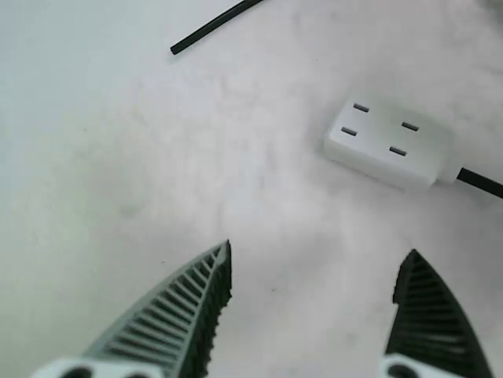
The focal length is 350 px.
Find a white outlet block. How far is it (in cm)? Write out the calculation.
Pixel: (389, 143)
Opposite edges: (334, 119), (460, 170)
Size in the image = sqrt((460 - 334)**2 + (170 - 119)**2) = 136 px
Physical size ~ 5.9 cm
Depth = focal length * physical size / size in the image = 350 * 5.9 / 136 = 15.2 cm
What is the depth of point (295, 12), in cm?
19.6
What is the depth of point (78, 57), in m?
0.228
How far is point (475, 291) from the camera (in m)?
0.143
